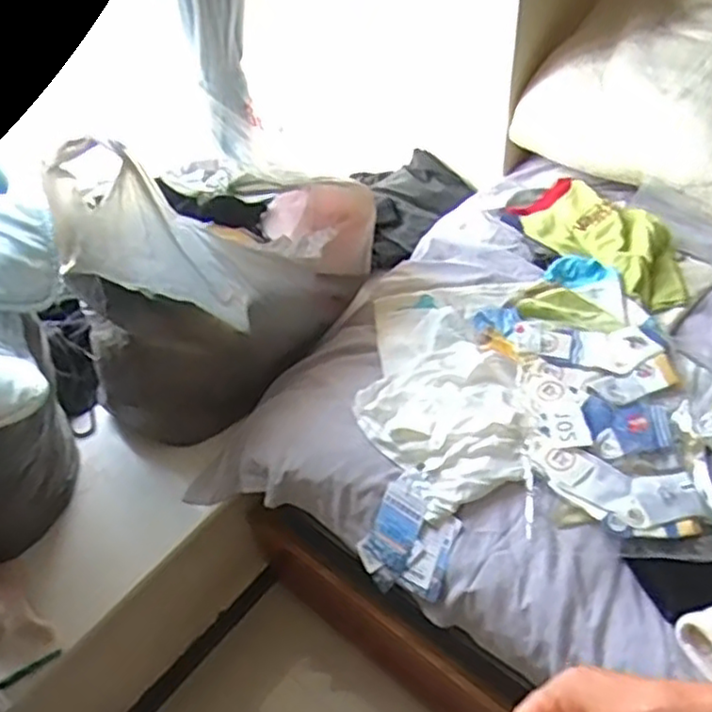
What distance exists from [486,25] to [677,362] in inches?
29.70

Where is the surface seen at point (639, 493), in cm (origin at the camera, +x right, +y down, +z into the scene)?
(35.7, 17.4, 87.7)

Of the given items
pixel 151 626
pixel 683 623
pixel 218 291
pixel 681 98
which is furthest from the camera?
pixel 151 626

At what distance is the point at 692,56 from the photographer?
1137 millimetres

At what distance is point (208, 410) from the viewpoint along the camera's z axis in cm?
120.3

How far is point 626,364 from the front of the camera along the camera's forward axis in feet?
3.35

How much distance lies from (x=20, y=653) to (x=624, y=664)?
2.687 ft

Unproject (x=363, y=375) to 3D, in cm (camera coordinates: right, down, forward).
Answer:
(1.1, 3.0, 109.0)

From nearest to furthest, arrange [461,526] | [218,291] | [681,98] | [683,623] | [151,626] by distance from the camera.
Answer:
[683,623] → [461,526] → [218,291] → [681,98] → [151,626]

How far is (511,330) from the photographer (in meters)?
1.10

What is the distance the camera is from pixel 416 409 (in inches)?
39.78

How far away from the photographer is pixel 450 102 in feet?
5.10

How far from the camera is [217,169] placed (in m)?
1.18

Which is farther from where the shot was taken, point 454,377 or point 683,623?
point 454,377

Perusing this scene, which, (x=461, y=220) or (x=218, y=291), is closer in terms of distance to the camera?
(x=218, y=291)

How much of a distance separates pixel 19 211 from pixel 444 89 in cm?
99.6

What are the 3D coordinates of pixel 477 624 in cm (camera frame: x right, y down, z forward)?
(15.6, 34.6, 89.5)

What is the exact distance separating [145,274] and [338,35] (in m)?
0.94

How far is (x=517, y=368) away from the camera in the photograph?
1.06 meters

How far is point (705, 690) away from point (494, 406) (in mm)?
638

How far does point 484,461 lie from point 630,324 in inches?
14.47

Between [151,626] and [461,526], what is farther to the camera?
[151,626]

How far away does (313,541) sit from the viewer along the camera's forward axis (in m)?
1.16
